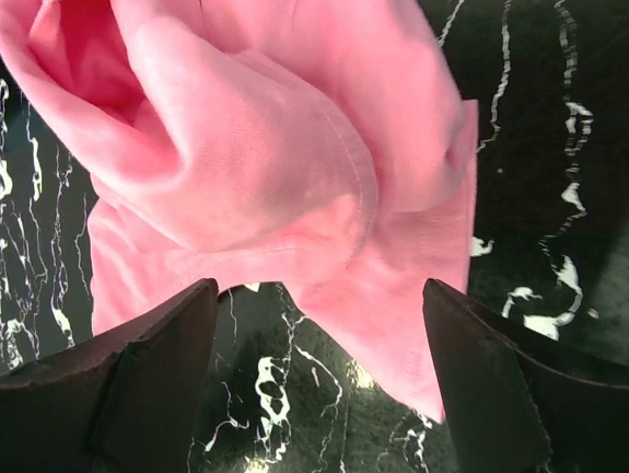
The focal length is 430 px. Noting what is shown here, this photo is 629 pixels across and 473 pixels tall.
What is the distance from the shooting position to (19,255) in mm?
390

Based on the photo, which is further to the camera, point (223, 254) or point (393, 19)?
point (223, 254)

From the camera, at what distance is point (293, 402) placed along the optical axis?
0.26 m

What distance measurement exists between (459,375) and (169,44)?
14.6cm

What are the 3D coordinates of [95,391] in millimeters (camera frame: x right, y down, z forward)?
(-36, 26, 71)

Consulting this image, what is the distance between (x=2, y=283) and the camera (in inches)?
16.11

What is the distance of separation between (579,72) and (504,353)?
0.472 ft

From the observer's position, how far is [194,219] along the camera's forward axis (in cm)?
16.1

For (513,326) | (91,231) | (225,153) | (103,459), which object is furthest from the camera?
(91,231)

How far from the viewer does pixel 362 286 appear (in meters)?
0.21

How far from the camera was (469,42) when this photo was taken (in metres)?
0.19

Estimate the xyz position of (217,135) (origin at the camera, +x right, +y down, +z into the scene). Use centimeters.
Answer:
(-3.4, -3.5, 15.0)

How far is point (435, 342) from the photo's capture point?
5.26 inches

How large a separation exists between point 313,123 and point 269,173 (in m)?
0.03

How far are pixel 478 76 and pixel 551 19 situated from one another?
3.5cm

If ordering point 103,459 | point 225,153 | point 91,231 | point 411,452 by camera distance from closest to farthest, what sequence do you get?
point 103,459, point 225,153, point 411,452, point 91,231

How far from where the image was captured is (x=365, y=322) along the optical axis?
0.22 meters

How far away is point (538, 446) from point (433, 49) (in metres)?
0.15

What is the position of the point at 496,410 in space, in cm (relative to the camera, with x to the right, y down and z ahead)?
(3.8, 3.6, 8.8)

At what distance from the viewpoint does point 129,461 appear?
0.08 m

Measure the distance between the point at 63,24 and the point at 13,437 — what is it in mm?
193

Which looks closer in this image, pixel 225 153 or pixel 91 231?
pixel 225 153

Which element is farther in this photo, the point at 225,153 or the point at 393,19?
the point at 393,19
